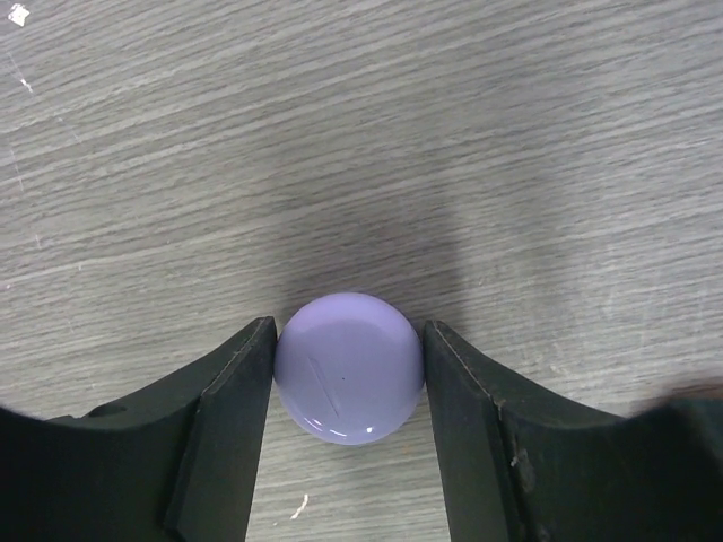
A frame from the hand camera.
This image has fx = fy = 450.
Can you tell how far the spot at (563, 221) is from the camera? Report lengths in centimetres. Reply in plain English.

The distance between the lens and the spot at (563, 221) is 14.1 centimetres.

Can you tell how far the spot at (585, 68) is from the camera? Report lengths in centimetres. Reply in plain English.

The distance between the lens and the spot at (585, 68) is 13.4 centimetres.

Can you tell how far the spot at (677, 271) is from the camera? Report lengths in centimetres. Reply in plain English.

The distance between the lens and the spot at (677, 271) is 13.7 centimetres.

Can you tell how far the spot at (673, 225) is from the camera? Report lengths in centimetres. Reply in plain English.

The distance between the lens and the spot at (673, 225) is 13.6 centimetres.

Can you tell how far the spot at (214, 379) is from the camera? Report lengths in centimetres. Reply in plain English.

The distance between the lens and the spot at (214, 379) is 9.3 centimetres.

